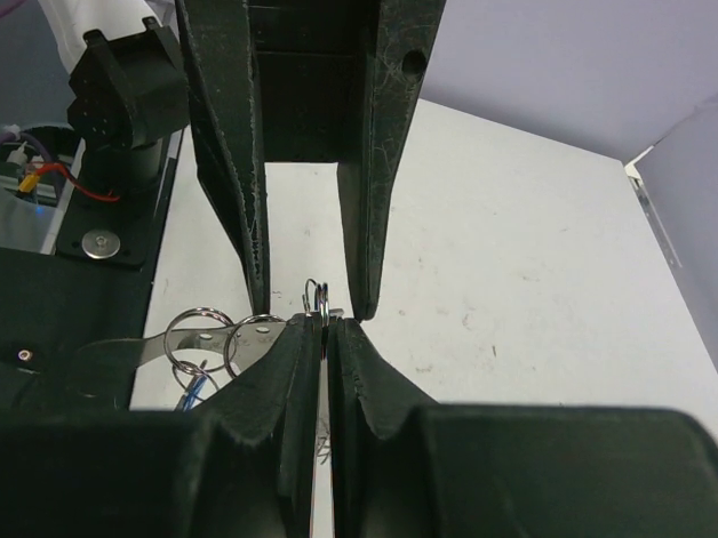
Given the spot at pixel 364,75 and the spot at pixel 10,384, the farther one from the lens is the spot at pixel 10,384.
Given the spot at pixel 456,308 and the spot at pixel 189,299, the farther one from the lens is the spot at pixel 456,308.
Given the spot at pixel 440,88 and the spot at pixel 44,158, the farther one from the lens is the spot at pixel 440,88.
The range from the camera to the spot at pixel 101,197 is 42.3 cm.
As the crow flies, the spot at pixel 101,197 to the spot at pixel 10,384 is 17.2 cm.
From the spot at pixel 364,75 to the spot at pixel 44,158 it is 40.3 cm.
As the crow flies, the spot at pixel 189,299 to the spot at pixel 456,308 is 27.9 cm.
